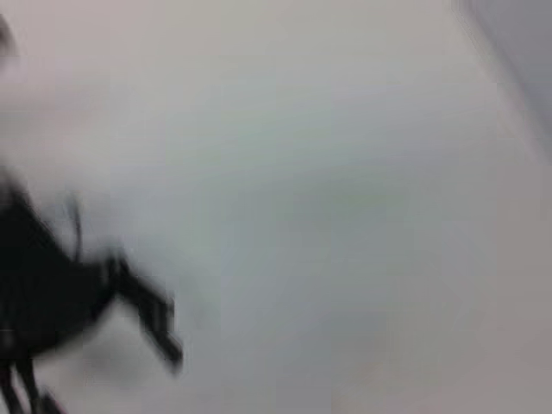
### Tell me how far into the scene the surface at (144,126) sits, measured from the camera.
Depth: 49.6 cm.

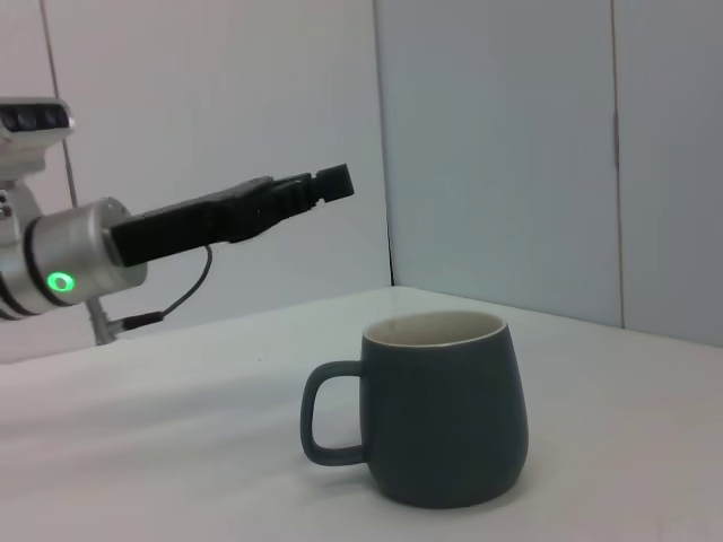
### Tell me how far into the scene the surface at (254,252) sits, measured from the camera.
Depth: 87.8 cm.

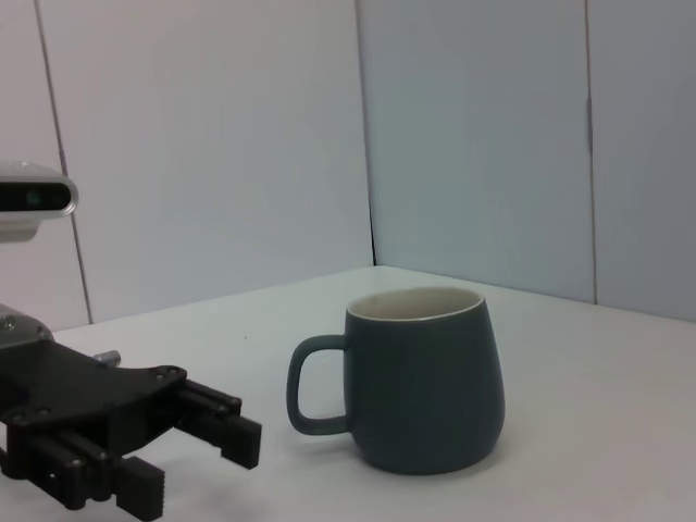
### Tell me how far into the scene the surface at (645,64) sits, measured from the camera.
Depth: 57.5 cm.

